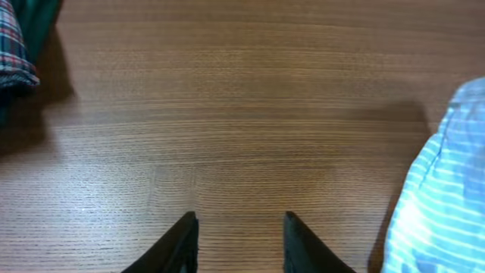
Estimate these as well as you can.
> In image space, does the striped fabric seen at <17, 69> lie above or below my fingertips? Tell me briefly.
The striped fabric seen at <17, 69> appears above the fingertips in the picture.
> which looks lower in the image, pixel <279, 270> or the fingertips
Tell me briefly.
Pixel <279, 270> is lower in the image.
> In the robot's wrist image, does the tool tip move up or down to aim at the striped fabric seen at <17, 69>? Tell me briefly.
Up, as the camera sees it.
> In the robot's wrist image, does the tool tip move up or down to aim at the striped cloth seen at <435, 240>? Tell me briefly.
Down, as the camera sees it.
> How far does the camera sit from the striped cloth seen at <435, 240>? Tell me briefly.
Looks like 0.210m.
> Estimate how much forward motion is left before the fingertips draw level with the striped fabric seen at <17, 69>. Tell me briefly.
0.148m more.
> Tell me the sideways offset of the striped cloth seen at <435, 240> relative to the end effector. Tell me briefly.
Roughly 0.167m right.
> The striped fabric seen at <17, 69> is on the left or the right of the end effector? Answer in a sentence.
For the striped fabric seen at <17, 69>, it's left.
